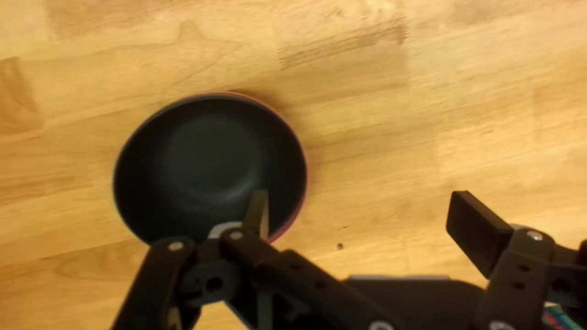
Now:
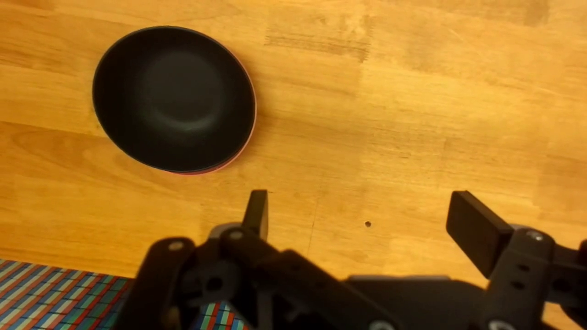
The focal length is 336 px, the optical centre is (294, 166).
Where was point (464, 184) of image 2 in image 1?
[573, 135]
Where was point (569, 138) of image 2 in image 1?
out of view
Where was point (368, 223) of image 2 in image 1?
hidden
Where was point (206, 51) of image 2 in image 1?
[220, 105]
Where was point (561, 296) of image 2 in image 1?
on the gripper
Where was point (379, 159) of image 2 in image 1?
[459, 145]
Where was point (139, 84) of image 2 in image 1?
[162, 169]
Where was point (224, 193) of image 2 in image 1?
[296, 245]
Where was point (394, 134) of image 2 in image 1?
[467, 110]
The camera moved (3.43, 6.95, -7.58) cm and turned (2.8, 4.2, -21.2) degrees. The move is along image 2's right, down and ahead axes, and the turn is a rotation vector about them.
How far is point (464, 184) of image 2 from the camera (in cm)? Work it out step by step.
Same point in image 1: (573, 135)
Lens distortion: small
Corrected for the turn = (573, 135) rotated by (-2.8, -4.2, 21.2) degrees = (525, 246)
Disparity in y = 246 − 184 = 62 px
Pixels from centre = 246 − 166 = 80 px
Depth = (focal length × move down − pixels from centre × move ahead) ÷ disparity = (336 × 6.95 − 80 × (-7.58)) ÷ 62 = (2335.2 − (-606.4)) ÷ 62 = 2941.6 ÷ 62 = 47.4 cm
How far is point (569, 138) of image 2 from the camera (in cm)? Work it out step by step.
Same point in image 1: out of view, so can't triangulate
Estimated depth ≈ 46.2 cm
